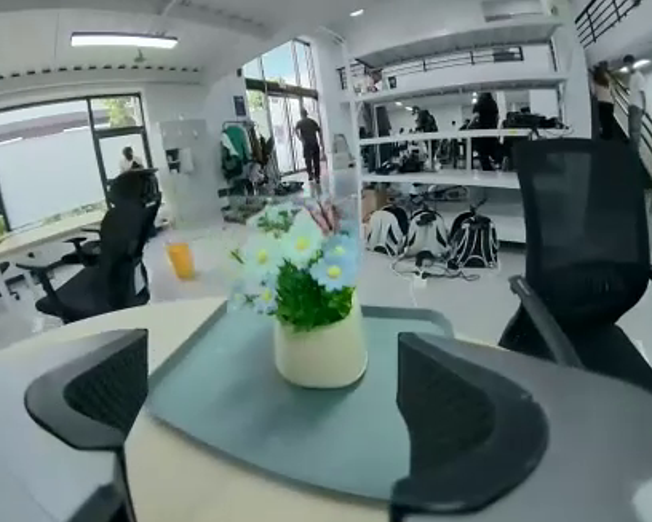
[INFO] the pot at <320, 350> distance from point <136, 71>: 4.83 meters.
[INFO] point <162, 7> depth: 1.23 meters.
[INFO] the tray at <232, 409> distance from lens: 0.22 meters.
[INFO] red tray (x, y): Not in frame.
[INFO] point <82, 51> distance from viewpoint: 1.31 meters.
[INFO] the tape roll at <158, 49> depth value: Not visible.
